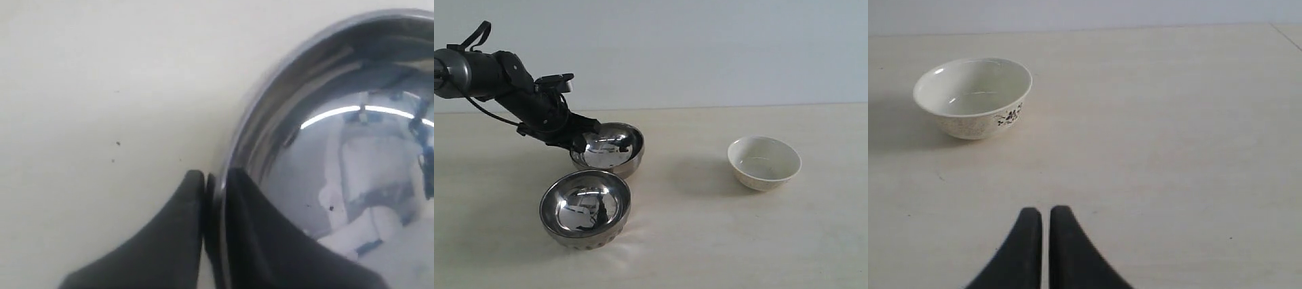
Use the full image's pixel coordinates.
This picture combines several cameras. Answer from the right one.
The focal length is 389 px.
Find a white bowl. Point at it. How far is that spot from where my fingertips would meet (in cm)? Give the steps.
Where the fingertips would meet: at (1045, 234), depth ~ 12.0 cm
White bowl: at (973, 96), depth ~ 47.3 cm
Forward = object depth - fingertip depth = 47.3 - 12.0 = 35.3 cm
Right of the fingertips ~ -8.9 cm
Down from the fingertips ~ -7.3 cm
Straight-line distance = sqrt(forward**2 + right**2 + down**2) = sqrt(35.3**2 + (-8.9)**2 + (-7.3)**2) = 37.1 cm
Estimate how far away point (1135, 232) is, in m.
0.322
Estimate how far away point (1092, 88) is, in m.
0.513
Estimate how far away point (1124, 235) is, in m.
0.320
